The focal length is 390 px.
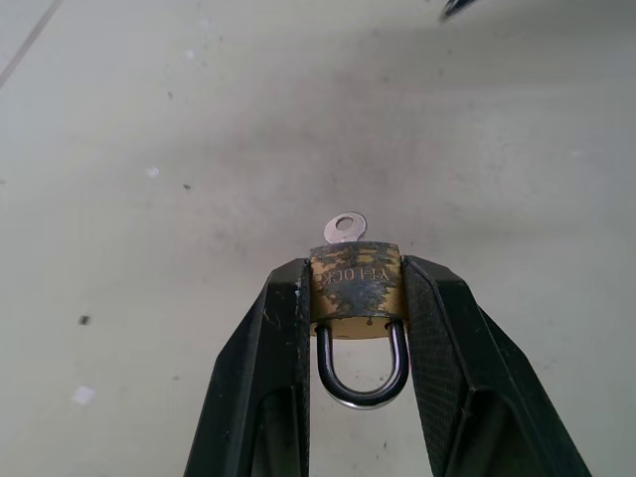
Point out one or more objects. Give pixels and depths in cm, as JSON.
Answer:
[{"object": "brass padlock", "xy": [356, 292], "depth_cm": 9.2}]

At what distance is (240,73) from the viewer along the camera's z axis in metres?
0.199

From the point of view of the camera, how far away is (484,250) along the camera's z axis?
5.44 inches

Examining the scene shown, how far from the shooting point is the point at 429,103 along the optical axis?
183 millimetres

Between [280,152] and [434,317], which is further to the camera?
[280,152]

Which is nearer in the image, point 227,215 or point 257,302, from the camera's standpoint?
point 257,302

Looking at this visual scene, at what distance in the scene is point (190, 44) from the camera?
0.214 metres

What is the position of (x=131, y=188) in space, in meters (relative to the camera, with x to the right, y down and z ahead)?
(-0.076, -0.021, 0.159)

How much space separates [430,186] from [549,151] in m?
0.056

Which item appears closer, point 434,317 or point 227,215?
point 434,317

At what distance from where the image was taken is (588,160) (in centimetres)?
16.2

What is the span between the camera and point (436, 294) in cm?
7.6

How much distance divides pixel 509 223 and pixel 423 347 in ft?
0.288

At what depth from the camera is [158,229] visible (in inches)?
5.84

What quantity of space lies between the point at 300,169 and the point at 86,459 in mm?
119

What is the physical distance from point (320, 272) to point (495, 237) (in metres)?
0.078

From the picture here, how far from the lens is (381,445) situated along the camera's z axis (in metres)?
0.082

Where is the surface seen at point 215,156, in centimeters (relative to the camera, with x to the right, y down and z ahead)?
(-4.4, -3.6, 16.8)
